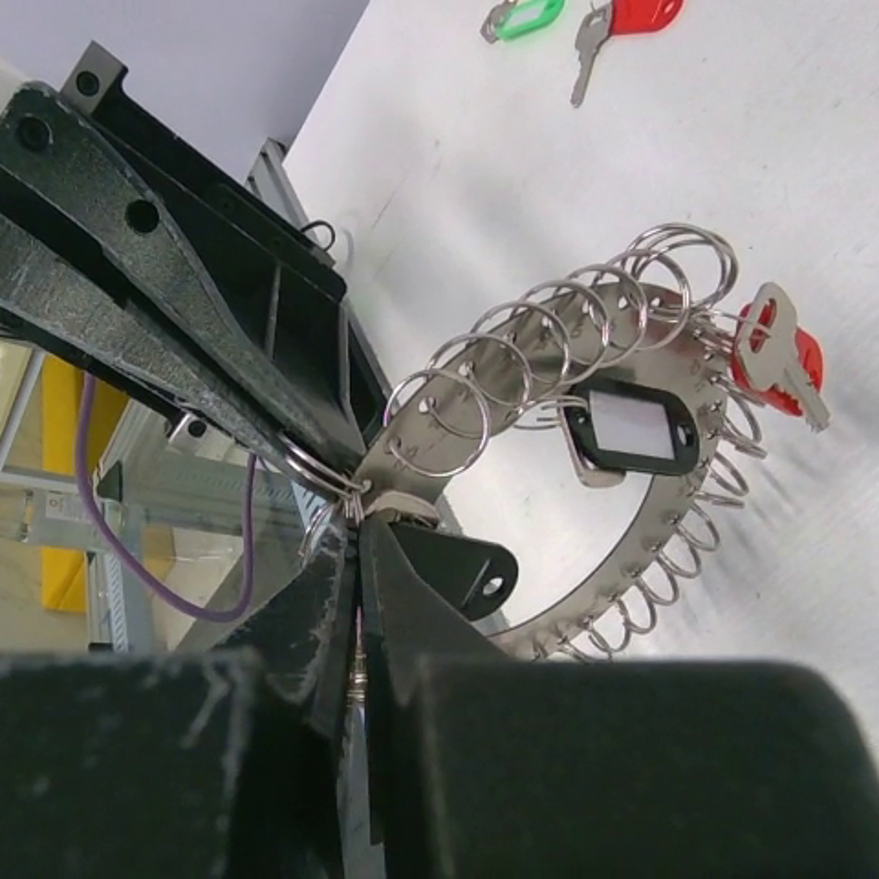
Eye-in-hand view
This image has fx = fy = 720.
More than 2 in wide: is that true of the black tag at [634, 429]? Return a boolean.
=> False
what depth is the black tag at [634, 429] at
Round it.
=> Approximately 7 in.
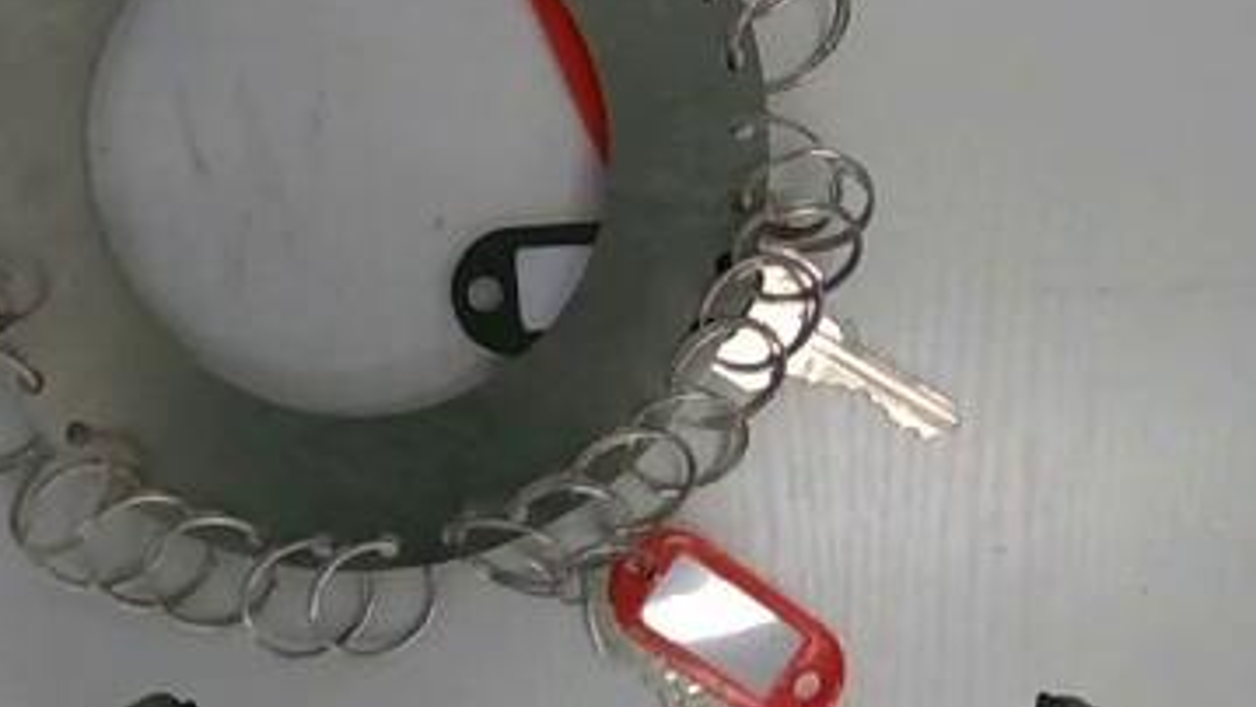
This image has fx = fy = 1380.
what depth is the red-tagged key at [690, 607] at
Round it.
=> Approximately 10 in.
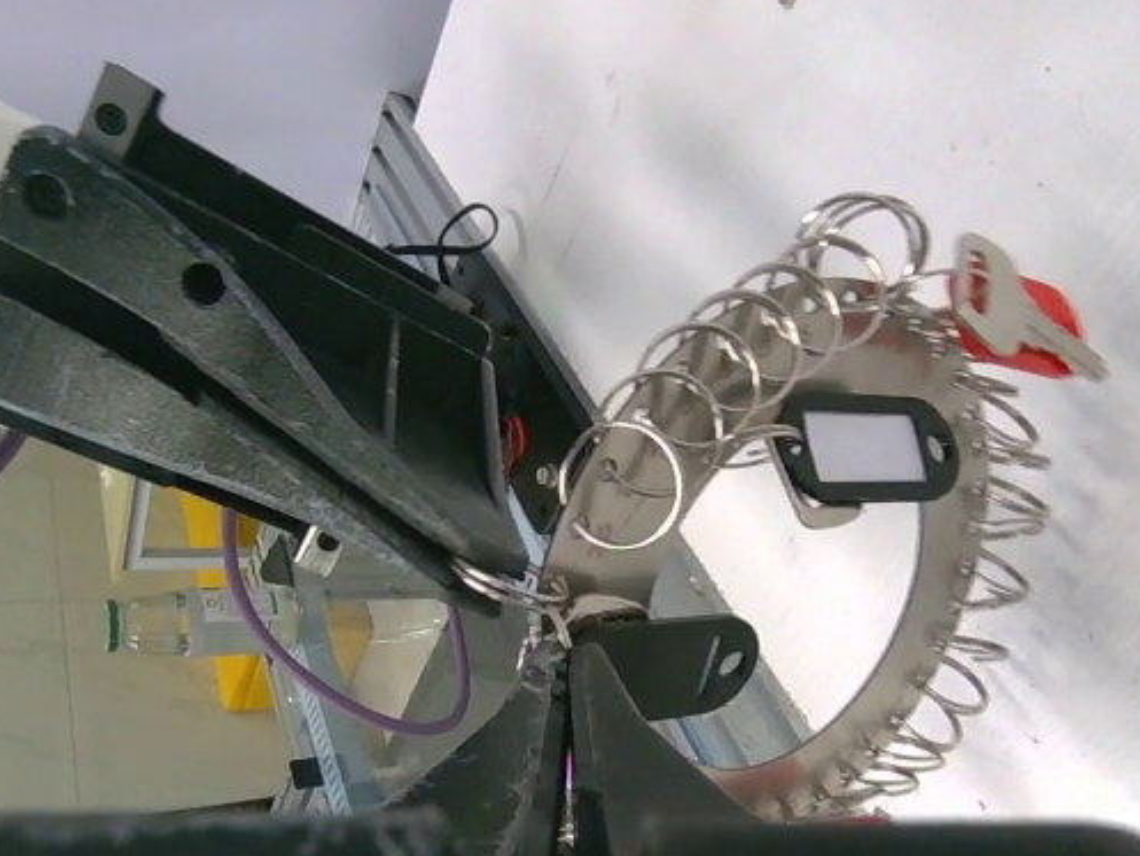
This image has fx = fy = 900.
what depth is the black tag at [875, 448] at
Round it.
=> Approximately 7 in.
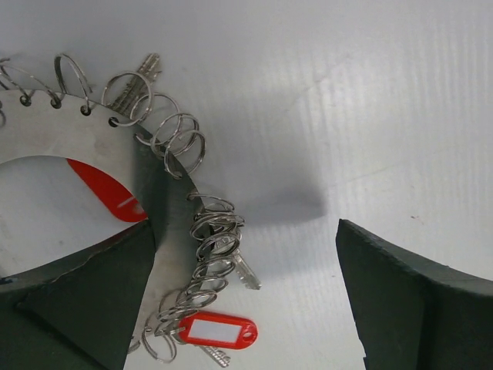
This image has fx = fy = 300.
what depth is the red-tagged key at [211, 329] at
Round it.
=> Approximately 7 in.
